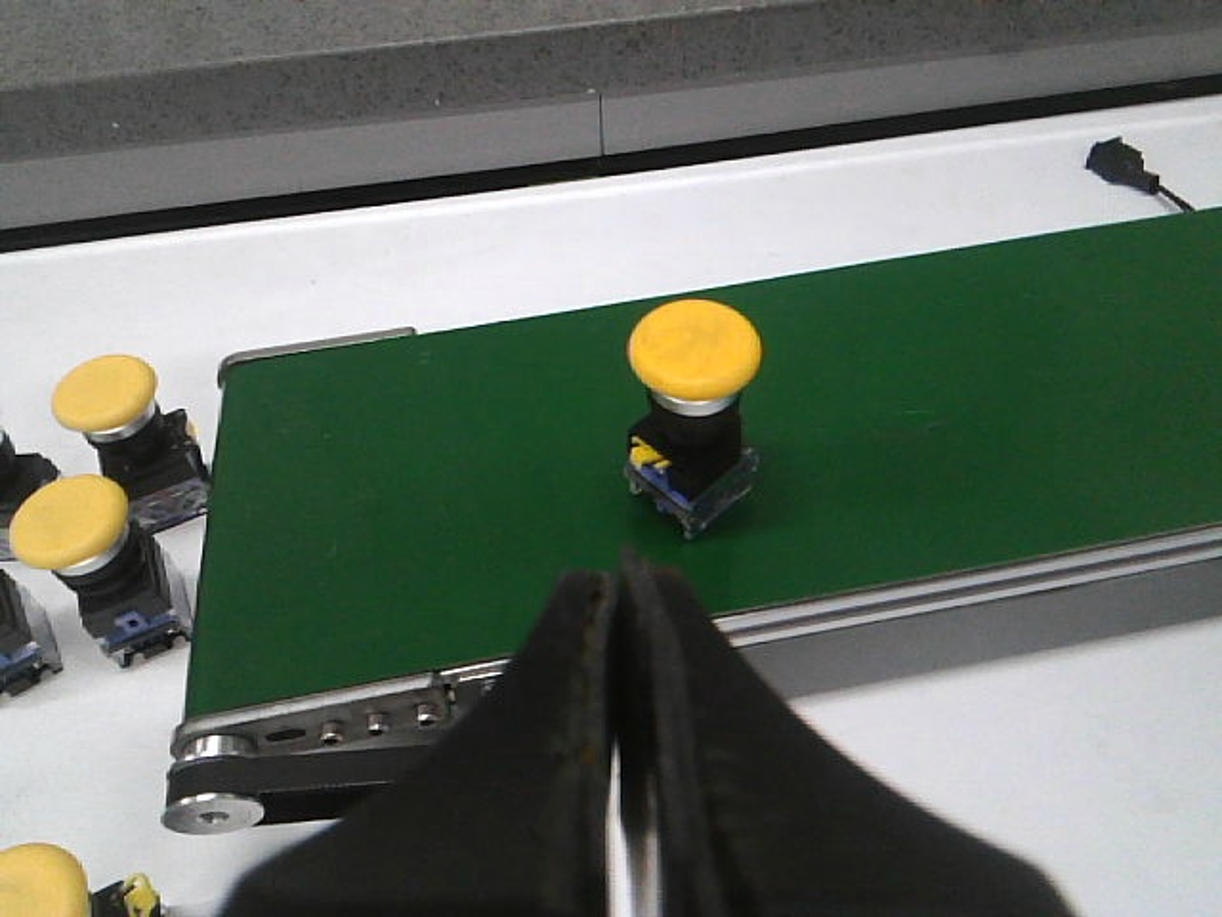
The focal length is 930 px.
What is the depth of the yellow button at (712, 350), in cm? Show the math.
Physical span ~ 3.7 cm
Edges: (629, 350), (760, 350)
Span in pixels = 760 - 629 = 131 px
Depth = focal length * physical span / span in pixels = 930 * 3.7 / 131 = 26.3 cm
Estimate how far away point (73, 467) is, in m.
0.433
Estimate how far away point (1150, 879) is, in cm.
30.5
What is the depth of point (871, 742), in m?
0.339
